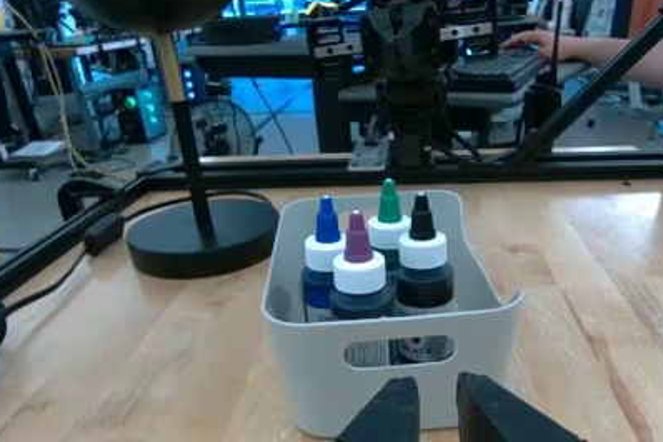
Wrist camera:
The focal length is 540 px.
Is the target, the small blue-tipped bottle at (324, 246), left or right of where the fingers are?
left
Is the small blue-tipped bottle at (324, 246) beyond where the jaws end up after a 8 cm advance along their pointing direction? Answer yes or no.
yes
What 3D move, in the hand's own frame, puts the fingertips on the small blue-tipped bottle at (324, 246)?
4.3 cm left; 2.3 cm down; 19.6 cm forward
